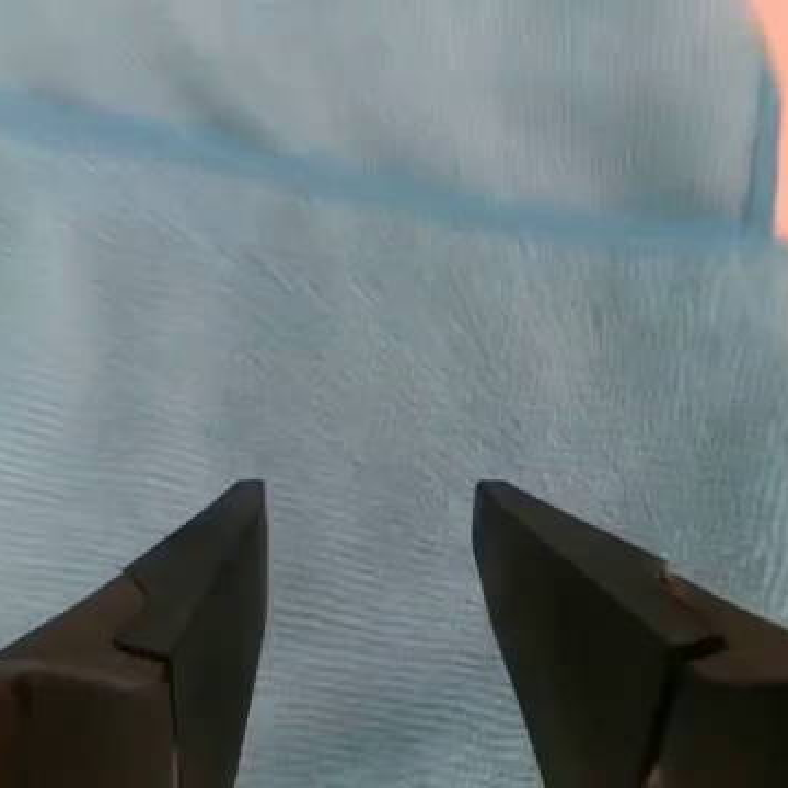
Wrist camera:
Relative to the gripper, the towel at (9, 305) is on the left.
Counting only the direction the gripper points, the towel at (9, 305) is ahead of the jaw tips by 30 mm.
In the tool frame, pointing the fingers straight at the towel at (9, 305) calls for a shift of 66 mm to the left and 28 mm up.
